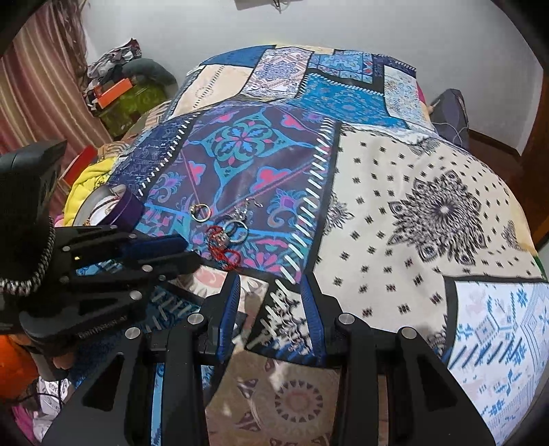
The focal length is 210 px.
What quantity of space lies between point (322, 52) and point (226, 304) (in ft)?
2.49

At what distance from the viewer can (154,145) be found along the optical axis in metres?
0.28

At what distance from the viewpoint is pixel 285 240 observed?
167 mm

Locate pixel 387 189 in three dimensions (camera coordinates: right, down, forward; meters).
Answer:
(0.110, -0.034, 0.169)

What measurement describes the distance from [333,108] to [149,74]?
1.54m

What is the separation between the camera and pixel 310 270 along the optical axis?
152 mm

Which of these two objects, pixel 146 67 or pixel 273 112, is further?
pixel 146 67

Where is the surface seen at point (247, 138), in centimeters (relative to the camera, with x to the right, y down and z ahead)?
(-2.2, -10.0, 22.4)

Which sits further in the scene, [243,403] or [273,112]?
[273,112]

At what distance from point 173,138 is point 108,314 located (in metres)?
0.26

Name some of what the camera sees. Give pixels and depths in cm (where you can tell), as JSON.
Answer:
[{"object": "curtain", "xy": [41, 85]}, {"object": "gold ring", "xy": [201, 212]}, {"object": "purple box", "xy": [128, 205], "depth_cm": 18.7}]

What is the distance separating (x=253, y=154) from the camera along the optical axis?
211 mm

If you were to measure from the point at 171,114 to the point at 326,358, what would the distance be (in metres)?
0.62

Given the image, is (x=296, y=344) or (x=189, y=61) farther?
(x=189, y=61)

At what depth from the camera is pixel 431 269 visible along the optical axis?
0.10 m

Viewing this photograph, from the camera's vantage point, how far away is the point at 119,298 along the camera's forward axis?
0.09 metres

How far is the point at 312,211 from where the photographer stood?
17.9cm

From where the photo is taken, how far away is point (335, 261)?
154 mm
